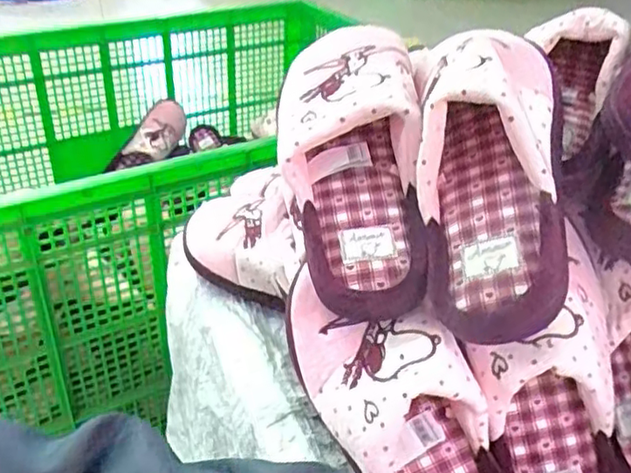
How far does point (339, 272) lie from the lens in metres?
0.390

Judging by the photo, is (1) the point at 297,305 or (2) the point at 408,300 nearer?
(2) the point at 408,300

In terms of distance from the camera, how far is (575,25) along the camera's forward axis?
1.554 feet

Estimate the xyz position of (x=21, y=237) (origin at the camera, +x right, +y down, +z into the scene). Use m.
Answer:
(-0.343, 0.002, 0.729)

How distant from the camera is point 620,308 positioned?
435mm

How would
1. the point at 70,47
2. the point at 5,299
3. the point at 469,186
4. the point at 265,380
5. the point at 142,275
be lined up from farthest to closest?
the point at 70,47
the point at 142,275
the point at 5,299
the point at 265,380
the point at 469,186

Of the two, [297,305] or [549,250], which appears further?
[297,305]

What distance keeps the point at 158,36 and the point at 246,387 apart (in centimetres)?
102.2

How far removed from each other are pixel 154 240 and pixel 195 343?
0.987ft

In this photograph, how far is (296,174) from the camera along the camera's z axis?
41.2 centimetres

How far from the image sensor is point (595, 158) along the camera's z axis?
0.439 m

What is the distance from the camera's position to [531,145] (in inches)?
14.37

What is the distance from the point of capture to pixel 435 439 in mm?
384

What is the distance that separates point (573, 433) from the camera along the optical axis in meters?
0.417

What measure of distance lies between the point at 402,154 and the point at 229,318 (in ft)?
0.780

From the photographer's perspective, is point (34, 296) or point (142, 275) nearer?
point (34, 296)

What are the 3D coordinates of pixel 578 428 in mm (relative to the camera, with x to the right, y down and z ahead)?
(172, 125, 418)

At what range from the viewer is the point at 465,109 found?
0.433 meters

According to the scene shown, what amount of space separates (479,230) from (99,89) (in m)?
1.175

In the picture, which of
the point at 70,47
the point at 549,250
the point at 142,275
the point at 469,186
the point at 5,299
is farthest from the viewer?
the point at 70,47

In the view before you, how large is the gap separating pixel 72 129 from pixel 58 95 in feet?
0.420

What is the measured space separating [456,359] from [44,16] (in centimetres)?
254.8

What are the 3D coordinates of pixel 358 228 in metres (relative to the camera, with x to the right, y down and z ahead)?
(0.028, -0.005, 0.408)
